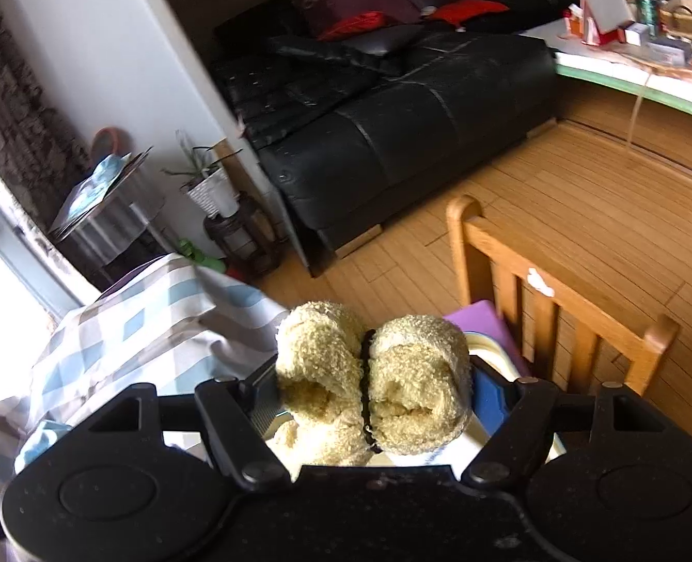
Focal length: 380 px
Is the surface at (171,313) further back in the scene than the surface at (290,264)? No.
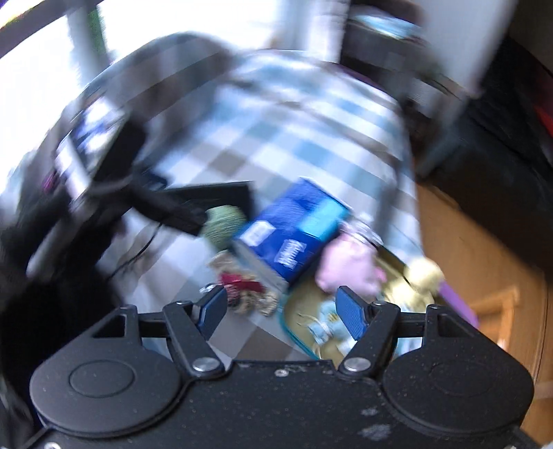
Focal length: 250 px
Is the surface at (208,308) further back in the scene than the surface at (431,199)? No.
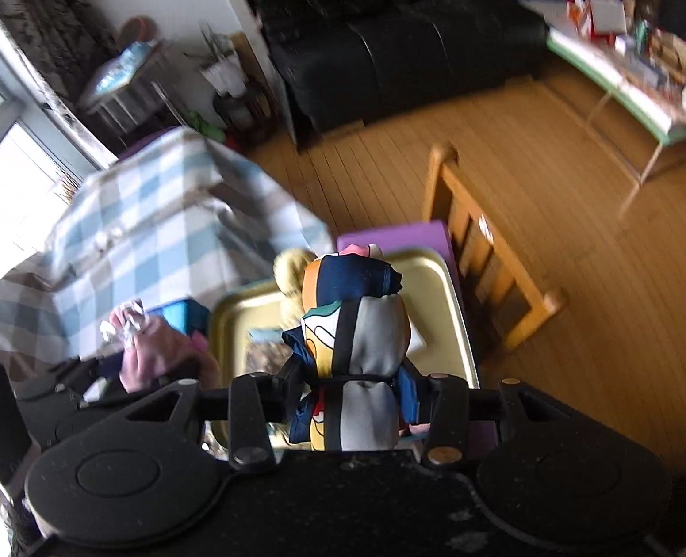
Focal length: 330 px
Is the surface at (484,144) further back in the scene than the surface at (514,348)? Yes.
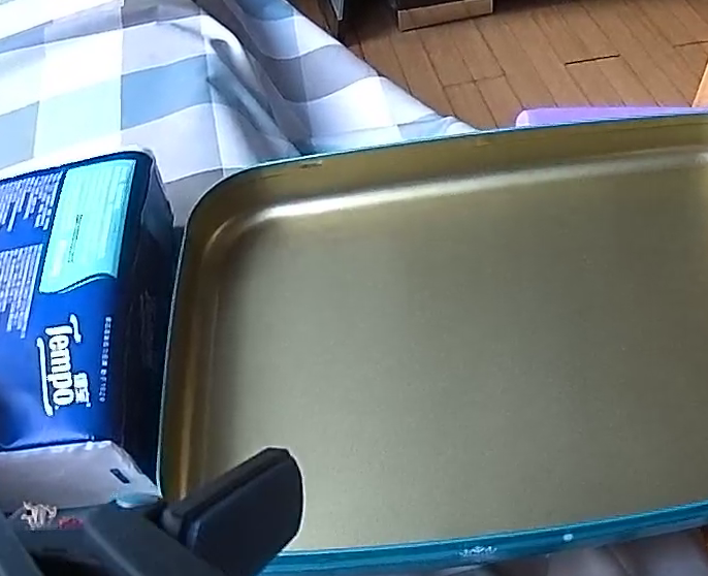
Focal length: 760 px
Is the surface at (313,287) further back in the scene than the surface at (590,509)? Yes.
